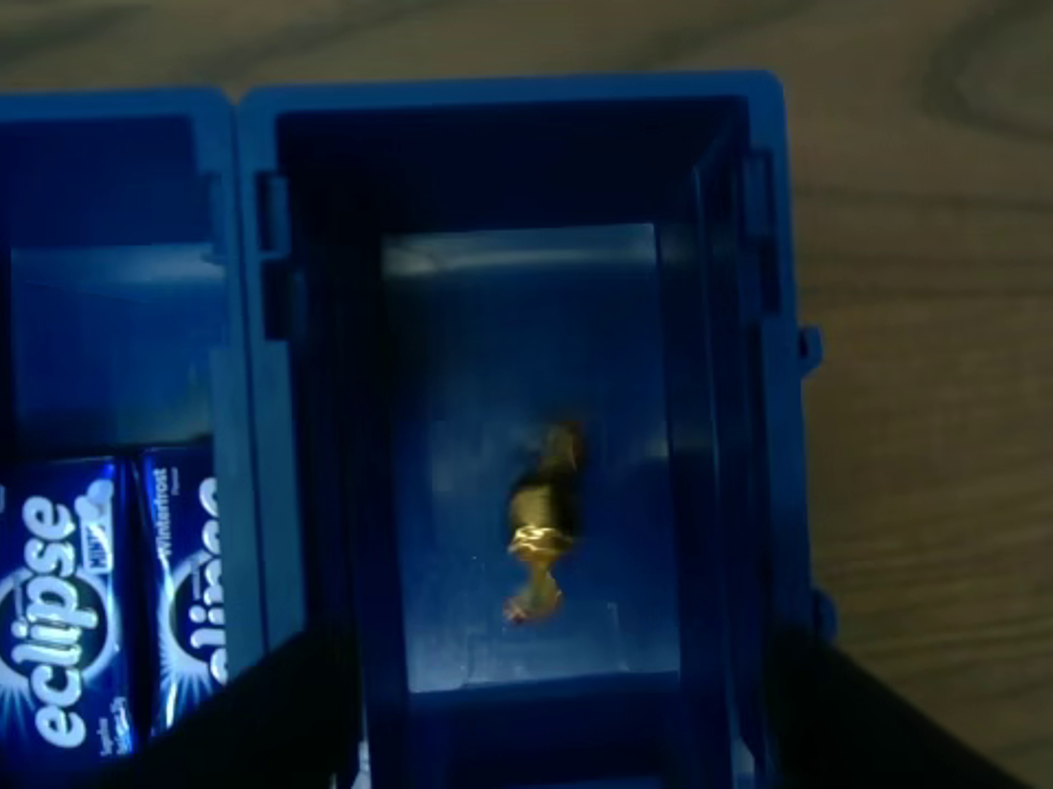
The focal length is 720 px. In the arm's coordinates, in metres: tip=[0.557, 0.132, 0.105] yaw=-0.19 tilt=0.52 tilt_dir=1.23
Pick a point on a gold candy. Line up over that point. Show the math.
Gold candy: at (545, 520)
Where the gripper would land: (542, 518)
Offset right in the picture ≈ 0.001 m
Offset up in the picture ≈ 0.000 m
Picture right, in the arm's axes = (cos(yaw), sin(yaw)) = (cos(-0.19), sin(-0.19)) = (0.982, -0.189)
Picture up, in the arm's axes = (-sin(yaw), cos(yaw)) = (0.189, 0.982)
Move = offset right × picture right + offset up × picture up = 0.001 × (0.982, -0.189) + 0.000 × (0.189, 0.982) = (0.001, 0.000) m
Target = tip + move = (0.557, 0.132) + (0.001, 0.000) = (0.558, 0.132) m
Distance to move = √(0.001² + 0.000²) = 0.001 m
Lined up already (within 0.02 m)? 0.001 < 0.02, so yes
